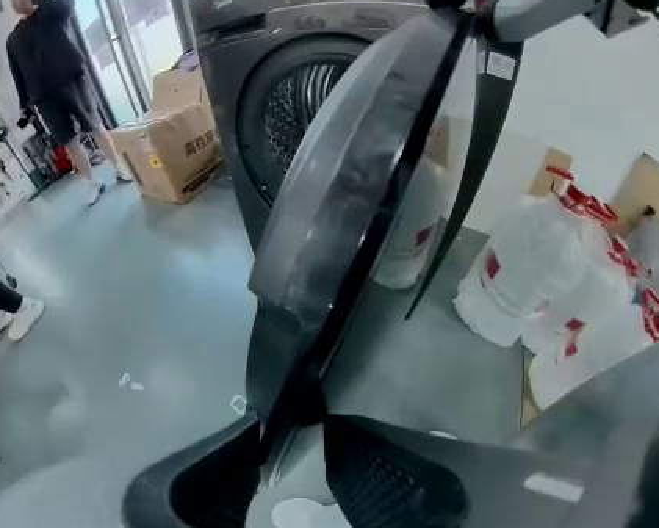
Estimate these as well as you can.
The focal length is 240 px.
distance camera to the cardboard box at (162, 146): 0.992 m
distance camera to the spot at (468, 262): 0.969 m
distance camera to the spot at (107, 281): 0.819 m
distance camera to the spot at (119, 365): 0.574 m
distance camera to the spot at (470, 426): 0.547 m
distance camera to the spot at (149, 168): 1.081 m
